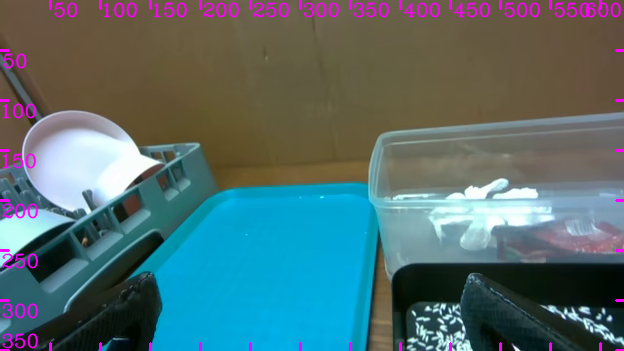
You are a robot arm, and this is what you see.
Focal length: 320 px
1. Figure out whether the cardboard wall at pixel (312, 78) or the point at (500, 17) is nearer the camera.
The point at (500, 17)
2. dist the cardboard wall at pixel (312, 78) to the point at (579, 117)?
Approx. 39.9cm
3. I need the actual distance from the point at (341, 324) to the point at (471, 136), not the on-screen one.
Approx. 28.8cm
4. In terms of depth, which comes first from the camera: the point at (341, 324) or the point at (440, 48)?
The point at (341, 324)
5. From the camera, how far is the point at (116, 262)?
Approx. 41.1cm
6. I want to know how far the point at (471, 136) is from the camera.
Approx. 41.2cm
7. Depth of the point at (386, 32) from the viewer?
Approx. 51.9cm
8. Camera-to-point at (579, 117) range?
Approx. 37.8cm
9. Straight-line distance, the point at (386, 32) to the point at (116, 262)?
Approx. 52.7cm
